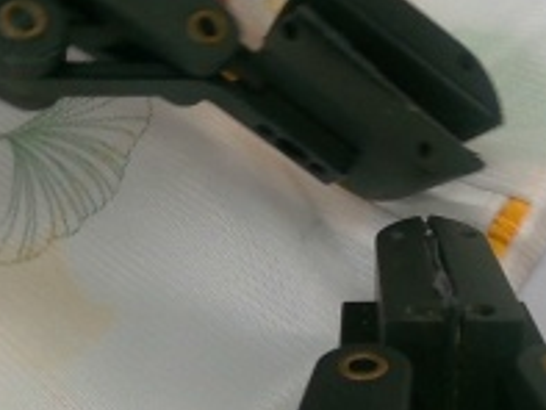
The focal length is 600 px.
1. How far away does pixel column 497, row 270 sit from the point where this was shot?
7.5 cm
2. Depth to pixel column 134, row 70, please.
9.2 cm
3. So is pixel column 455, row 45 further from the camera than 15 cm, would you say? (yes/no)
no
